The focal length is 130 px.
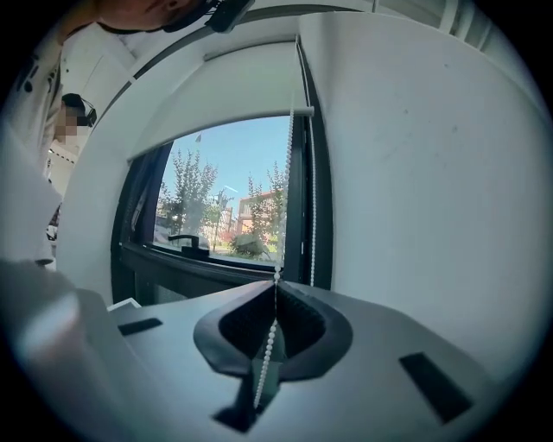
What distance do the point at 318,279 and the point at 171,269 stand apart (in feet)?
1.197

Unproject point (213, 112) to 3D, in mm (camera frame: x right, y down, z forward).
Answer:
(-184, -309, 294)

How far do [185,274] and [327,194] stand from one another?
1.222 ft

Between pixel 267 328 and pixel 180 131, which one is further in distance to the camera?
pixel 180 131

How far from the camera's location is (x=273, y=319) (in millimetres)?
97

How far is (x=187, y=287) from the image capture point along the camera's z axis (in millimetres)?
269

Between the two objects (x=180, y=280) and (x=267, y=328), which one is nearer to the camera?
(x=267, y=328)

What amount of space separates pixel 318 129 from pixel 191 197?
0.457 metres

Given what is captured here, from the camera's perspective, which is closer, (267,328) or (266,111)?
(267,328)

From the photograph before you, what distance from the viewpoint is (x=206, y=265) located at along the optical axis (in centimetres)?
27.8

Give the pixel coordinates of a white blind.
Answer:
(215,96)

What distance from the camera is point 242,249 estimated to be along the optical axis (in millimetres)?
371

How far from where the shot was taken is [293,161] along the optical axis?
28.6 centimetres

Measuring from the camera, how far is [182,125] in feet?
0.989

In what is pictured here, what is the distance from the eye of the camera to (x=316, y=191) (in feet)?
0.745

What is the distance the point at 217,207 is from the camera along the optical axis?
400 mm

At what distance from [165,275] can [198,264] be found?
133 mm

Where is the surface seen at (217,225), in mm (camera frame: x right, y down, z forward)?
(-192, 22, 394)

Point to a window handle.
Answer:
(193,243)
